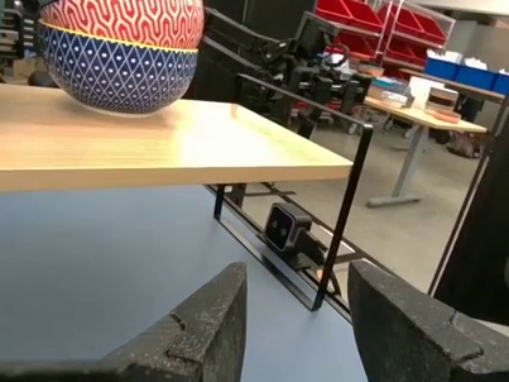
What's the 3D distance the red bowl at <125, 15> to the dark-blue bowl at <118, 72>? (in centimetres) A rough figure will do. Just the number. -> 4
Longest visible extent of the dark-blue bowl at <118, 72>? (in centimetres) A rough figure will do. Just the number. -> 11
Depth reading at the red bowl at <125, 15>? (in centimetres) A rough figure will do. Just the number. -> 29
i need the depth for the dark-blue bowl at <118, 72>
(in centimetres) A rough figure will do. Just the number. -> 30
